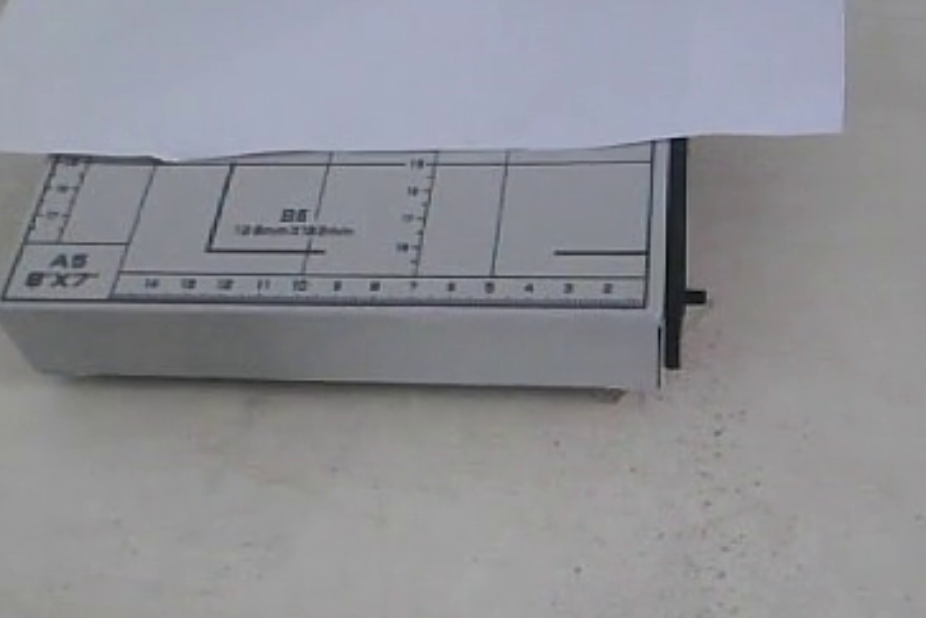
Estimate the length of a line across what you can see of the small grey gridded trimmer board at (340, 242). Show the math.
Physical span ≈ 6.3 cm
Edge pixels: (340, 154), (340, 379)
Span in the image = 379 − 154 = 225 px
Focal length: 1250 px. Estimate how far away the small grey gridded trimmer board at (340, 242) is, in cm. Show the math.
Depth = focal length × physical span ÷ span in the image = 1250 × 6.3 ÷ 225 = 35.0 cm
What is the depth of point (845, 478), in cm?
32.4
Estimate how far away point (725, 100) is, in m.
0.34
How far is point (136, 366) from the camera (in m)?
0.35
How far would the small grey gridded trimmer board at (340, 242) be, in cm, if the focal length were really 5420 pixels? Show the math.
Depth = focal length × physical span ÷ span in the image = 5420 × 6.3 ÷ 225 = 151.8 cm
